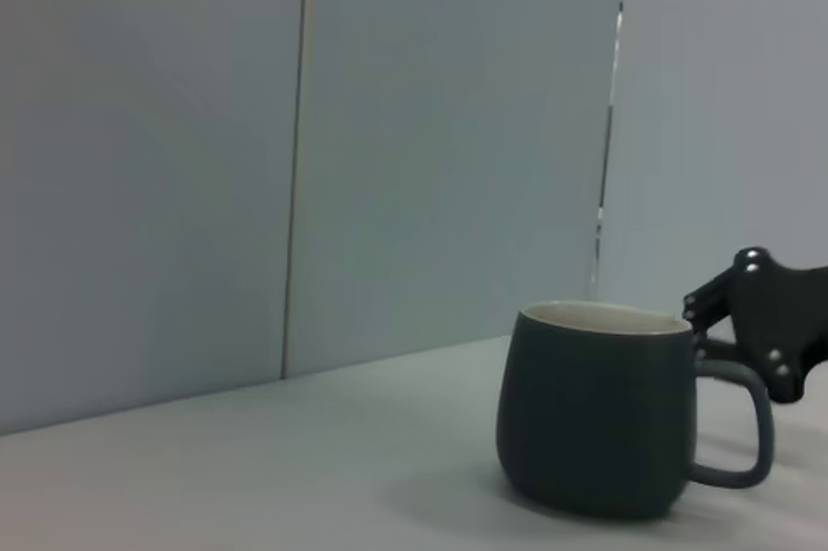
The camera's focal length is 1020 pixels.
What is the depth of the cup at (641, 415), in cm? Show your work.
Actual size: about 13.1 cm
Opposite edges: (500, 396), (773, 434)
Apparent size = sqrt((773 - 500)^2 + (434 - 396)^2) = 276 px
Depth = focal length * actual size / apparent size = 1020 * 13.1 / 276 = 48.4 cm
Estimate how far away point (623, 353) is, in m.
0.458
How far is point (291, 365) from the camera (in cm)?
68.4
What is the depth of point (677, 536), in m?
0.452
